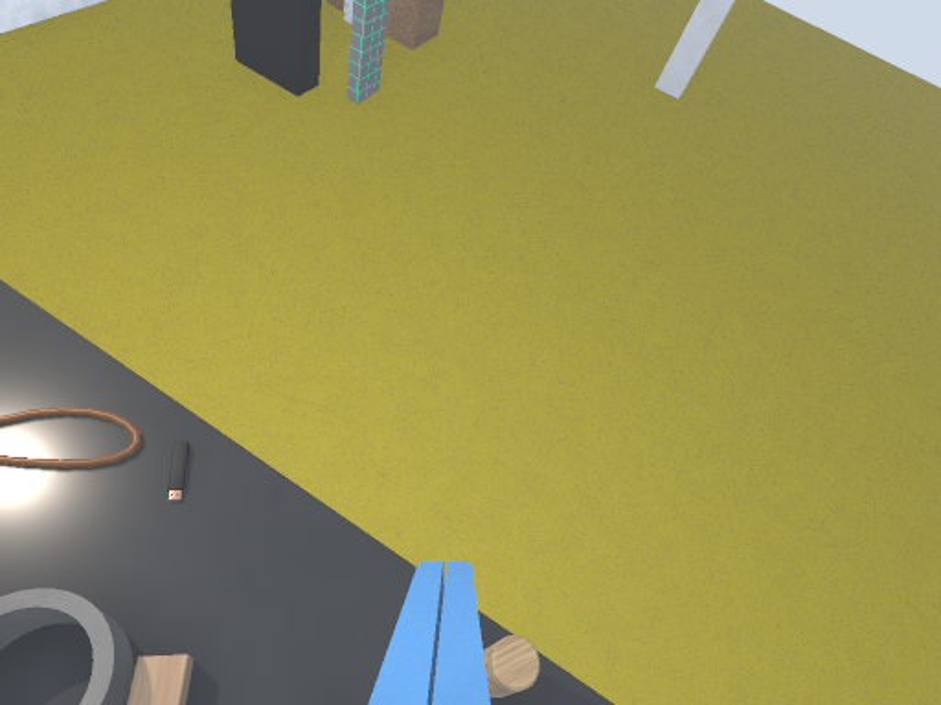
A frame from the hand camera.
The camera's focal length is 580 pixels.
Prompt: In the image, to point at the roll of tape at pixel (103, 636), up or down for the end effector?
Response: Down

Prompt: In the image, to point at the cylinder, up or down for the end effector?
Response: Down

Prompt: In the image, to point at pixel (276, 619), up or down for the end effector?
Response: Down

